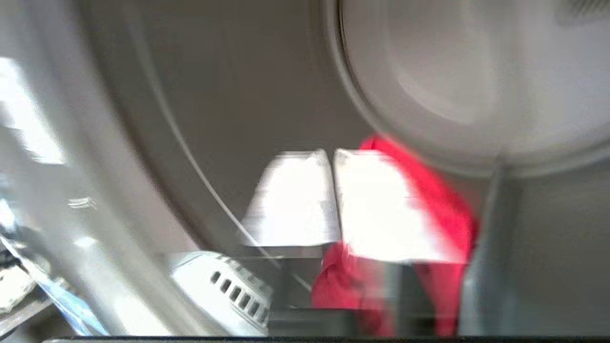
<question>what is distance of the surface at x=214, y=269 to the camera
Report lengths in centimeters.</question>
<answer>25 centimeters</answer>
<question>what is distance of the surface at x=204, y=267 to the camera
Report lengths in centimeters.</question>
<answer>25 centimeters</answer>
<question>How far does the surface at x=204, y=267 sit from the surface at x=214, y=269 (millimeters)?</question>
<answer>8 millimeters</answer>
